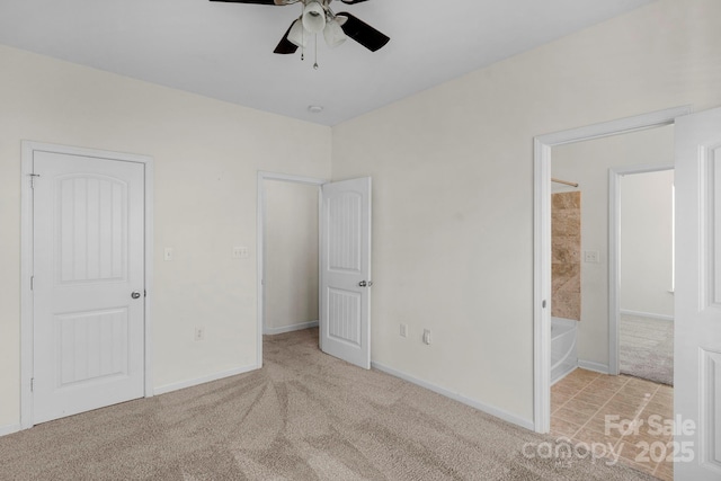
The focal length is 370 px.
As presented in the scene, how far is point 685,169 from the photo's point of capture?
1.95 metres

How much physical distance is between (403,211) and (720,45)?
92.5 inches

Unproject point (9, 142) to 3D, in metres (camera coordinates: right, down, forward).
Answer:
(-2.50, -0.70, 2.60)

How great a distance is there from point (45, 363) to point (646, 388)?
503 centimetres

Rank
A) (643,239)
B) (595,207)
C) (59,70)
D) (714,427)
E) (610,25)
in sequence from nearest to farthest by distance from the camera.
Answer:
1. (714,427)
2. (610,25)
3. (59,70)
4. (595,207)
5. (643,239)

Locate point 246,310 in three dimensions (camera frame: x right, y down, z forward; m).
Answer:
(-1.19, 0.73, 3.80)

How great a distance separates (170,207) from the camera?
3.30 metres

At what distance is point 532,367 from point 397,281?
4.74ft

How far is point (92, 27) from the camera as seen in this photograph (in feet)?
7.79

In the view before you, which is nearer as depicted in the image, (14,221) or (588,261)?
(14,221)

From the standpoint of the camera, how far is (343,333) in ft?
13.5

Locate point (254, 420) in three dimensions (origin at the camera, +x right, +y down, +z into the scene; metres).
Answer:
(-0.80, 1.36, 2.76)

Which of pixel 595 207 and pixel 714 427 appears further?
pixel 595 207

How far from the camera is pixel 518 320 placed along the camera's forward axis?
8.96 feet

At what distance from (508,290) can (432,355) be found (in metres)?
0.99

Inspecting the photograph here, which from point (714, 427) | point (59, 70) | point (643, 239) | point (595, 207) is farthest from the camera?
point (643, 239)

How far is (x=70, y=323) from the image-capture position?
286 centimetres

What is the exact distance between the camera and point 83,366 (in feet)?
9.55

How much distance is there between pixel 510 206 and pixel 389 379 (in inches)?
78.7

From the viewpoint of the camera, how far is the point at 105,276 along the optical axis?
300 centimetres

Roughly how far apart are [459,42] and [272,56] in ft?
4.47

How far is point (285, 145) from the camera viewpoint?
13.4 feet

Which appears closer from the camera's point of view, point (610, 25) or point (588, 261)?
point (610, 25)
